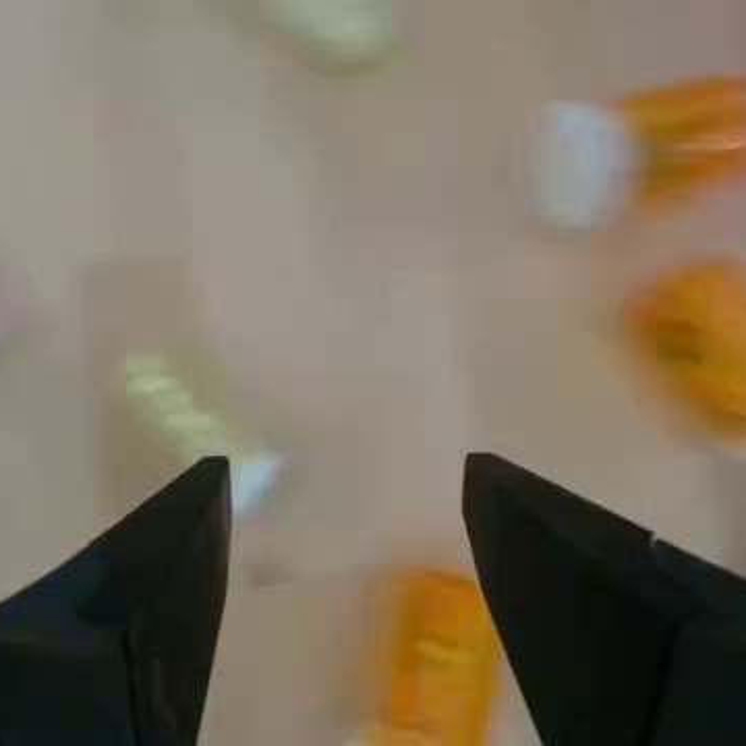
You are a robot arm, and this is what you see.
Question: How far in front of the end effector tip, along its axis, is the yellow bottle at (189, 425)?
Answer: I'd say 13.7 centimeters.

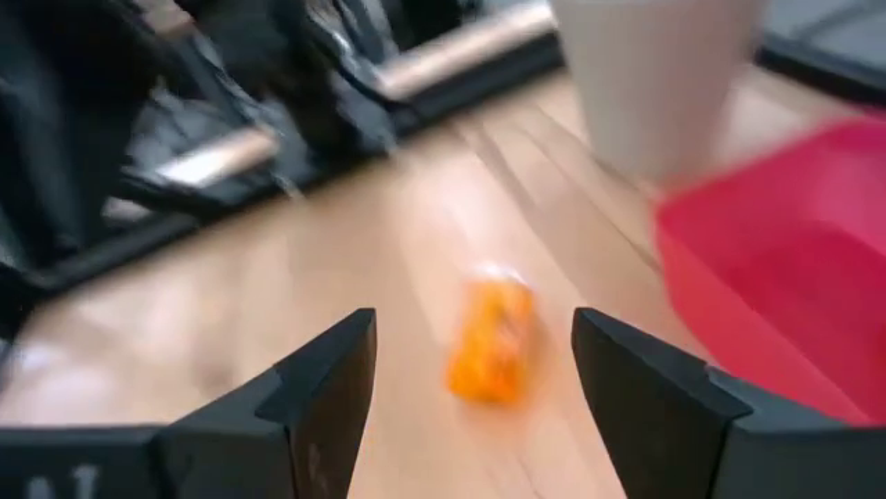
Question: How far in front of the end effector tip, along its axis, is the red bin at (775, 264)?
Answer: I'd say 14.1 centimeters.

